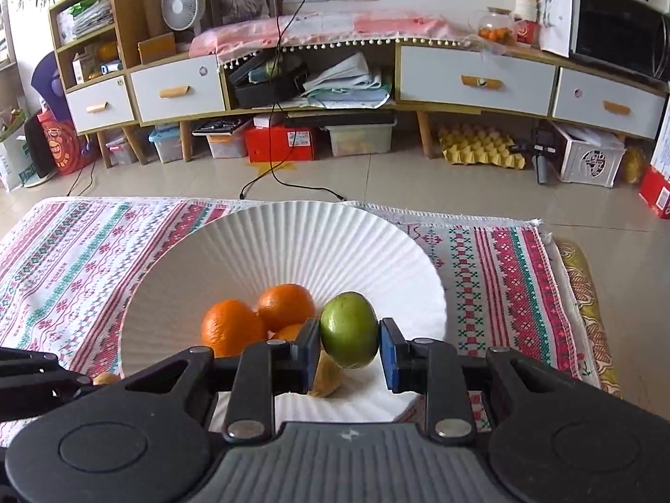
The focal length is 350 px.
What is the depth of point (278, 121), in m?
1.076
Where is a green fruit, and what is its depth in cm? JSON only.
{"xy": [349, 329], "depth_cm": 13.5}
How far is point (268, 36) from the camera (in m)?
0.891
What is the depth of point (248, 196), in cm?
100.2
